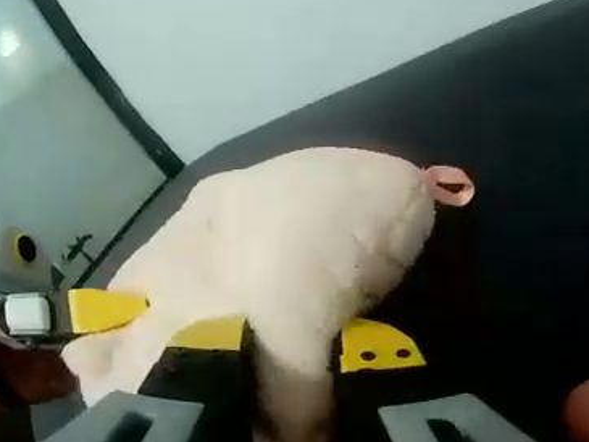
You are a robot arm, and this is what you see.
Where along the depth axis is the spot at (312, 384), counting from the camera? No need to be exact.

About 10 centimeters.

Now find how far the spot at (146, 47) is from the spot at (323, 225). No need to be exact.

Roughly 74 centimeters in a straight line.

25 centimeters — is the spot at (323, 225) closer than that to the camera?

Yes.

